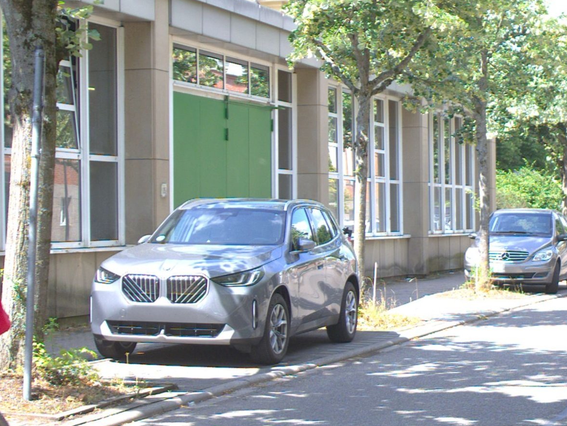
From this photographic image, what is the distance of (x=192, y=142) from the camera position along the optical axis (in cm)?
2531

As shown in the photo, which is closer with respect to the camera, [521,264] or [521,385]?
[521,385]

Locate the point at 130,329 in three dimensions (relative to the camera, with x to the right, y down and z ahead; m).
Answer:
(-1.50, 1.14, 16.26)

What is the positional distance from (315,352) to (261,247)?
5.25 ft

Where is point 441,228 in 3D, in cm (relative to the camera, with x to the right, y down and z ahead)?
(384, 38, 4020)

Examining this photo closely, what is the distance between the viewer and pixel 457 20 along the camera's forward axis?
67.0 feet

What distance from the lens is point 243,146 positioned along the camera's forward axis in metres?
27.2

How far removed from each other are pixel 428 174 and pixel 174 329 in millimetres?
21931

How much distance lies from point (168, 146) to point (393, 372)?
777cm

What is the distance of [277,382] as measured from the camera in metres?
15.3

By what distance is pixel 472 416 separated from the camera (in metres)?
12.4

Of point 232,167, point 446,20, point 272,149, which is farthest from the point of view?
point 272,149

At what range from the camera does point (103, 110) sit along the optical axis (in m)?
22.1

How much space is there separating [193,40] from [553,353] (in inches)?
369

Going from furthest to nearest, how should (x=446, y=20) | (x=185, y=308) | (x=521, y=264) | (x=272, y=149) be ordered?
(x=521, y=264) → (x=272, y=149) → (x=446, y=20) → (x=185, y=308)

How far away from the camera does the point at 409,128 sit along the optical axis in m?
37.6

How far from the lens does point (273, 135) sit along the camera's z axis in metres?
28.7

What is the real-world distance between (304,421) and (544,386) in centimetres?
316

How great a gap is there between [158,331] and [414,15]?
6.85m

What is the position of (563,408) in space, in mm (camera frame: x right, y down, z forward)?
(2178, 1509, 12892)

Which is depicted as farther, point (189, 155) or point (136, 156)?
point (189, 155)

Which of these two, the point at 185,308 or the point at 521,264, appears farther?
the point at 521,264

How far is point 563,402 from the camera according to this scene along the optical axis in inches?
523
